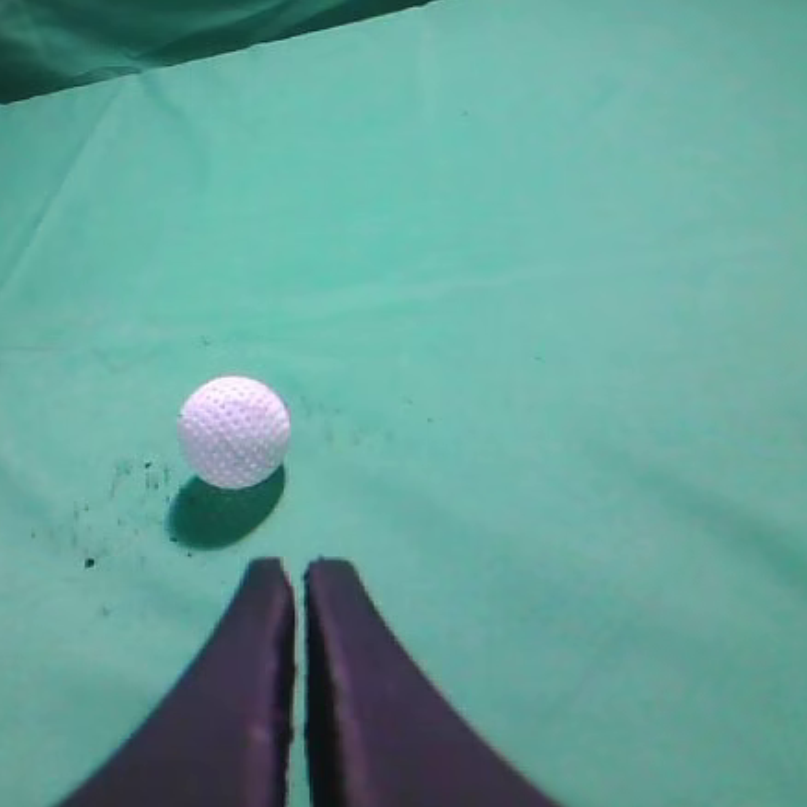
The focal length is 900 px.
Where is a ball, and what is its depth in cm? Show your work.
Pixel: (234, 422)
Opposite edges: (234, 376), (234, 489)
Size in the image = 489 - 376 = 113 px
Real size: about 3.8 cm
Distance from the camera = focal length * real size / size in the image = 900 * 3.8 / 113 = 30.3 cm
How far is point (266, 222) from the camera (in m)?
0.464
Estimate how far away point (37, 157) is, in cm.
62.5
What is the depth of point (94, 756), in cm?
25.6
